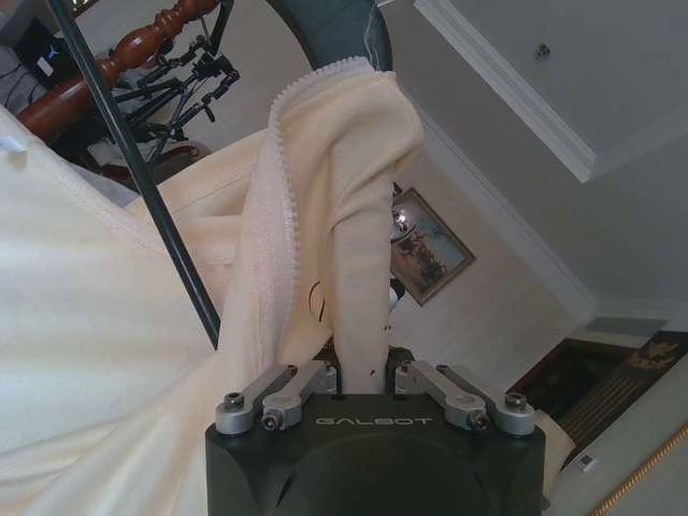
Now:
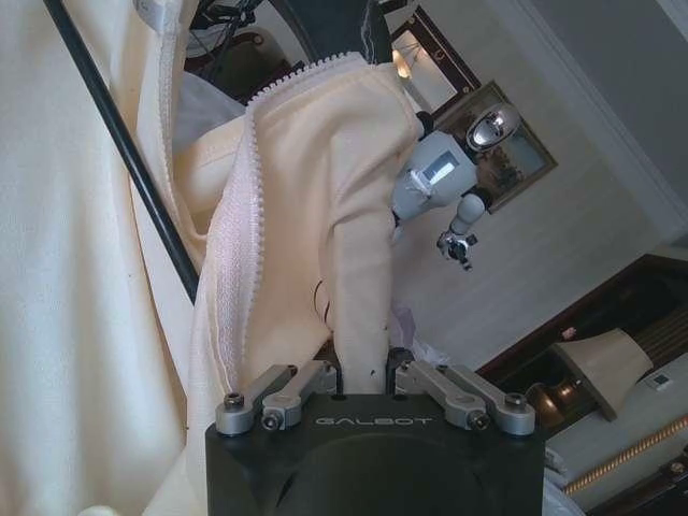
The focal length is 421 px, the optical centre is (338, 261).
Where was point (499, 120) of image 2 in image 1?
[402, 218]
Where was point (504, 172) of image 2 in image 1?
[430, 267]
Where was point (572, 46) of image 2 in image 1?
[475, 159]
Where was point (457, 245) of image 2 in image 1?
hidden
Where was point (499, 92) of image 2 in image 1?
[419, 198]
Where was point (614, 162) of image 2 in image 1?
[525, 256]
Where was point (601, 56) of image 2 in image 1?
[498, 167]
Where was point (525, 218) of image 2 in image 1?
[453, 309]
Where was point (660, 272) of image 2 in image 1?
[579, 354]
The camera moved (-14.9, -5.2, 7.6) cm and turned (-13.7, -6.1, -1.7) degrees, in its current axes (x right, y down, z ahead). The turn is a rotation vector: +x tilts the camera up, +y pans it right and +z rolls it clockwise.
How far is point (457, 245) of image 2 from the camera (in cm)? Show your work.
Same point in image 1: hidden, so can't triangulate
Depth by eye ≈ 162.5 cm
